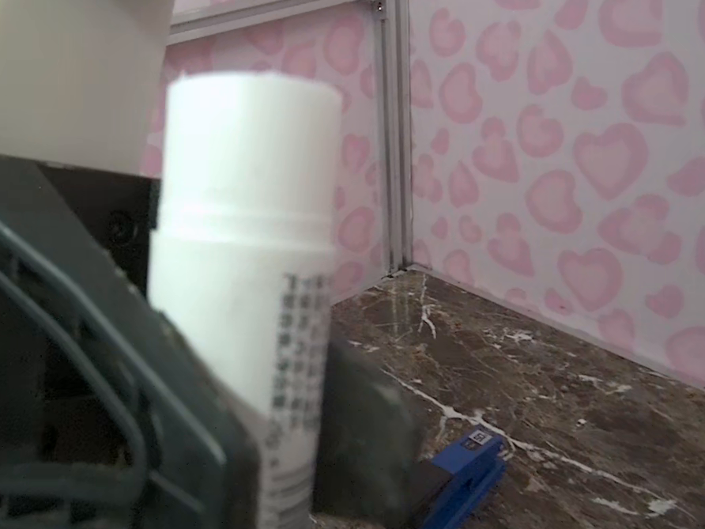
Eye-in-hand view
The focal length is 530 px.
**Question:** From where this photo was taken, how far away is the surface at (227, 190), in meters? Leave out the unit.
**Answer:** 0.060

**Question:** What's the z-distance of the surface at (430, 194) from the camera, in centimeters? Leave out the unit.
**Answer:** 87.5

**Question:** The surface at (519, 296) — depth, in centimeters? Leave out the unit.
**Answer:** 80.2

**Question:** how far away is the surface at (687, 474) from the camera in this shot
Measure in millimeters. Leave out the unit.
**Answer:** 530

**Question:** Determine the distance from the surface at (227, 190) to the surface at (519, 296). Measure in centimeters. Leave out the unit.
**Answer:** 77.7

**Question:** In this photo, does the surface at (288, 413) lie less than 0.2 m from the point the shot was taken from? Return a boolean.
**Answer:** true

